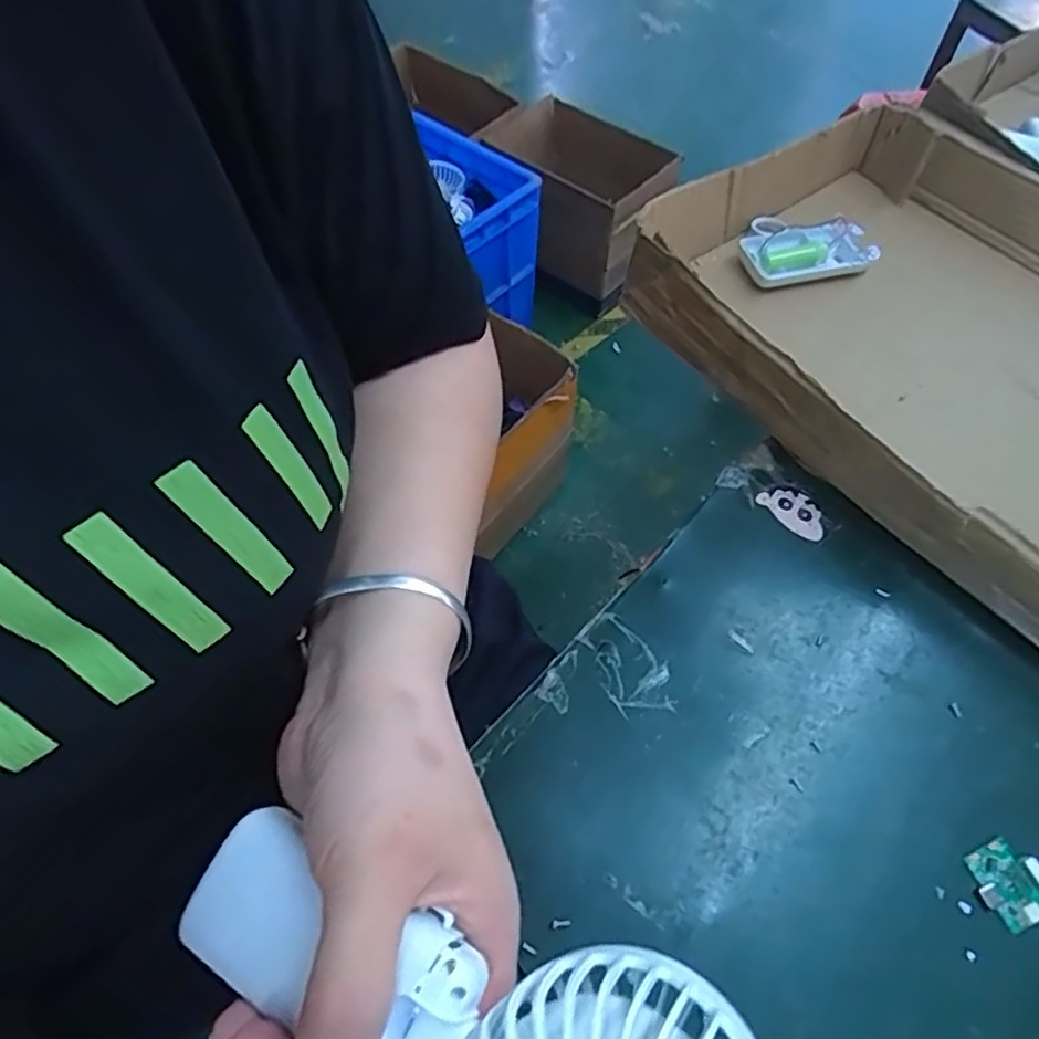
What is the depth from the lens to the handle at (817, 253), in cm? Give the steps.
Edges: (739, 253), (880, 252)
True size across the view ≈ 10.2 cm
Apparent size = √((880 − 739)² + (253 − 252)²) = 141 px
Focal length ≈ 690 px
Distance from the camera = focal length × true size / apparent size = 690 × 10.2 / 141 = 49.9 cm
